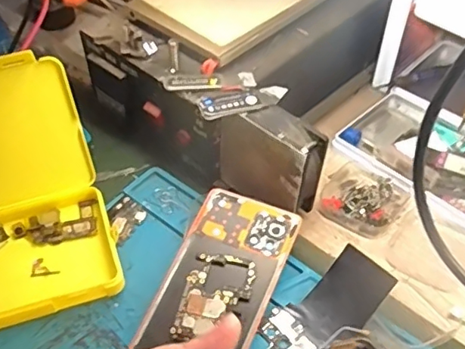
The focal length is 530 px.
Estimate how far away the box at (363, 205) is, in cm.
44.7
